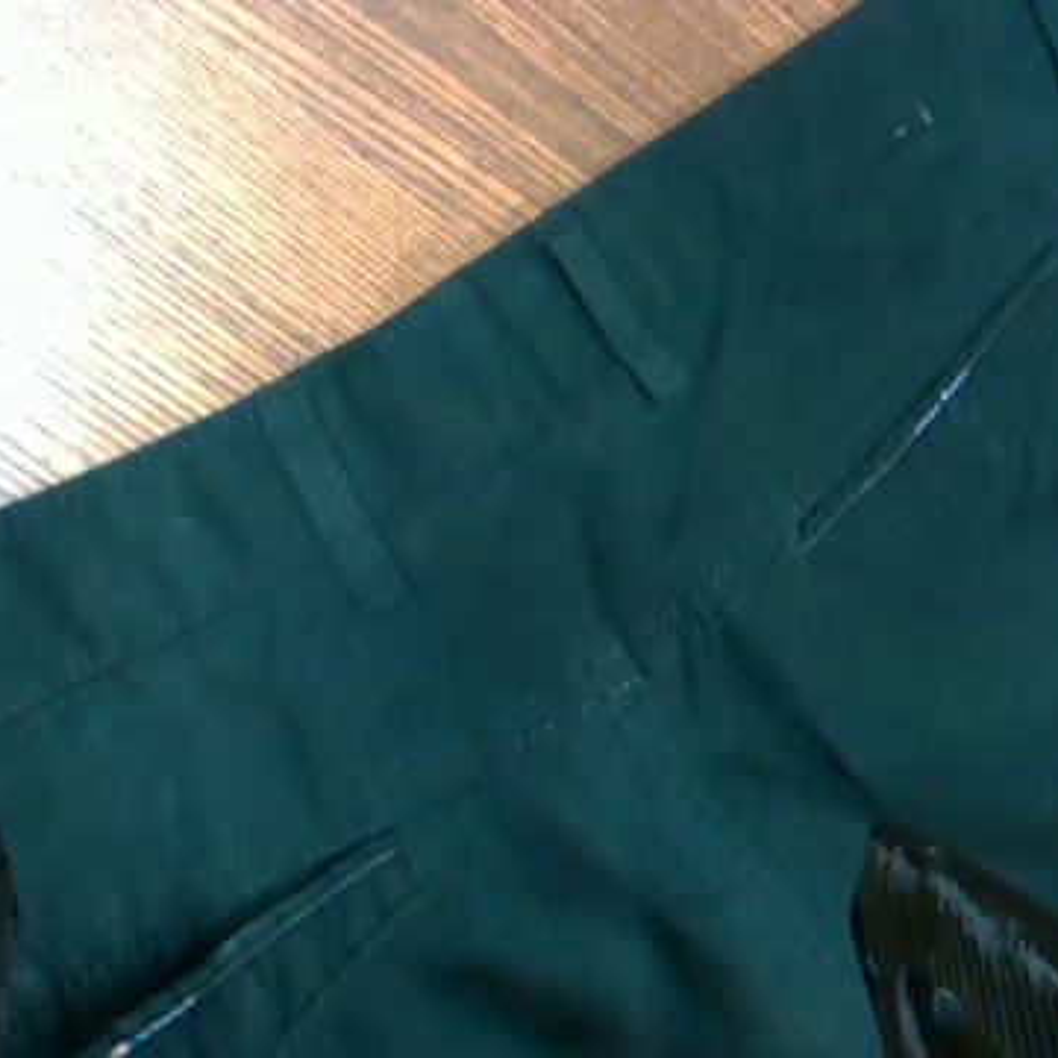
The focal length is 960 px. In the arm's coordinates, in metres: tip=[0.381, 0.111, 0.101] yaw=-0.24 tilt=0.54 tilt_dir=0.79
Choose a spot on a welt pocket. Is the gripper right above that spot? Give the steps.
Welt pocket: pixel (236, 1009)
Where the gripper would land: (276, 688)
Gap right in the picture ≈ -0.008 m
Gap up in the picture ≈ -0.067 m
Picture right, in the arm's axes = (cos(yaw), sin(yaw)) = (cos(-0.24), sin(-0.24)) = (0.971, -0.238)
Picture up, in the arm's axes = (-sin(yaw), cos(yaw)) = (0.238, 0.971)
Move = gap right * picture right + gap up * picture up = -0.008 * (0.971, -0.238) + (-0.067) * (0.238, 0.971) = (-0.024, -0.063) m
New position = tip + move = (0.381, 0.111) + (-0.024, -0.063) = (0.357, 0.048) m
Distance to move = sqrt((-0.024)^2 + (-0.063)^2) = 0.067 m
Lined up (within 0.02 m)? 0.067 >= 0.02, so no
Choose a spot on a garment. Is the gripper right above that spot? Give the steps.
Garment: pixel (815, 515)
Where the gripper would land: (276, 688)
Gap right in the picture ≈ 0.137 m
Gap up in the picture ≈ 0.040 m
Picture right, in the arm's axes = (cos(yaw), sin(yaw)) = (cos(-0.24), sin(-0.24)) = (0.971, -0.238)
Picture up, in the arm's axes = (-sin(yaw), cos(yaw)) = (0.238, 0.971)
Move = gap right * picture right + gap up * picture up = 0.137 * (0.971, -0.238) + 0.040 * (0.238, 0.971) = (0.143, 0.006) m
New position = tip + move = (0.381, 0.111) + (0.143, 0.006) = (0.524, 0.117) m
Distance to move = sqrt(0.143^2 + 0.006^2) = 0.143 m
Lined up (within 0.02 m)? 0.143 >= 0.02, so no
